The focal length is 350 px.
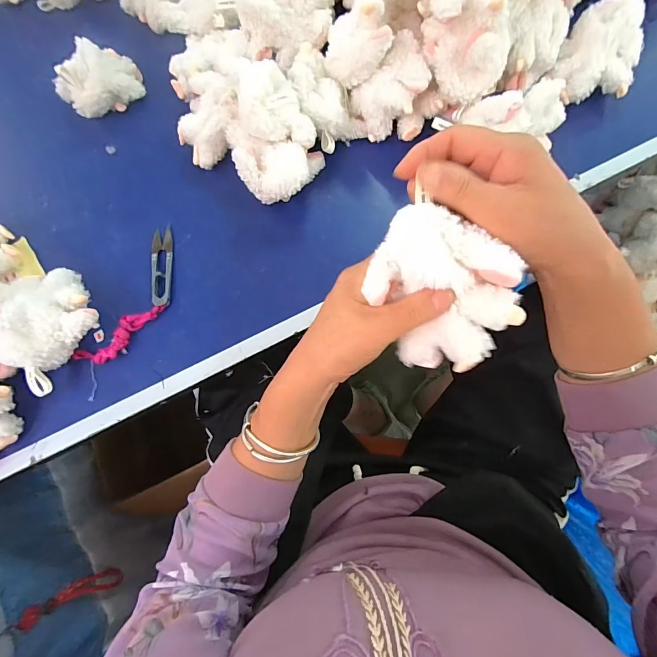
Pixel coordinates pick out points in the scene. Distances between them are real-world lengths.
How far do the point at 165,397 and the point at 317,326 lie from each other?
207 millimetres

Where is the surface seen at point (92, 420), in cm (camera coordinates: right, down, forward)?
(-24.8, 9.6, 37.1)

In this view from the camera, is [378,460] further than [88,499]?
No

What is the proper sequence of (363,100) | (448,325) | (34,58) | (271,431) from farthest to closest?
1. (34,58)
2. (363,100)
3. (271,431)
4. (448,325)

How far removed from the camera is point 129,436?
0.650 metres

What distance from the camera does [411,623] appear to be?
0.212 metres

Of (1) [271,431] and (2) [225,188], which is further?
(2) [225,188]

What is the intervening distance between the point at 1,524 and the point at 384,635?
471mm

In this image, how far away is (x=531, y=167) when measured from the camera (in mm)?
219

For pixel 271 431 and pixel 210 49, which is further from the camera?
pixel 210 49

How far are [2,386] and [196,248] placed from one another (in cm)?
23.6

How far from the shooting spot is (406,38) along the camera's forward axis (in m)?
0.385

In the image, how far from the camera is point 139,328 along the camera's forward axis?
39.4 cm

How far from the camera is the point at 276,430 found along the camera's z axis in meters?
0.282

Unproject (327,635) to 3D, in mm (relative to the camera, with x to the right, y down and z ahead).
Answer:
(0, 179, 207)

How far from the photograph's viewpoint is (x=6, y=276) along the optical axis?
0.421m

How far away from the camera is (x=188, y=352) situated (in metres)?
0.389

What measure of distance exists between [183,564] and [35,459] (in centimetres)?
20.3

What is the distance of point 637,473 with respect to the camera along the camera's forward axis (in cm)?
25.8

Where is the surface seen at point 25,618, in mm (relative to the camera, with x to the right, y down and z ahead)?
(-325, 311, 380)

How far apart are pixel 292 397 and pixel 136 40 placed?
604 mm

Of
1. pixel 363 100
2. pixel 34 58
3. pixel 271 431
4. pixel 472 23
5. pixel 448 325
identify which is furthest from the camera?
pixel 34 58

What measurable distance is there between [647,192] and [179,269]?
870 mm
